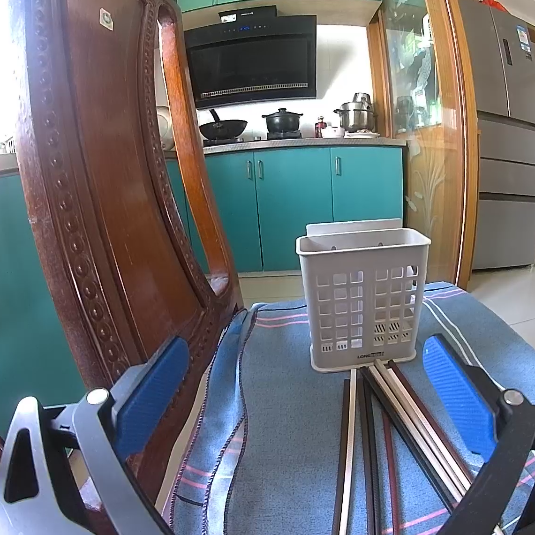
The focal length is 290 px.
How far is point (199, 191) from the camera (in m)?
0.372
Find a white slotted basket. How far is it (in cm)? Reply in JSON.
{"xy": [362, 278], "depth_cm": 30.8}
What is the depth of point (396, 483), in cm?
18.2
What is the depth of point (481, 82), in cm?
128.0
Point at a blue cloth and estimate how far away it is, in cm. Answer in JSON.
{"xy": [268, 426], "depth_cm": 26.1}
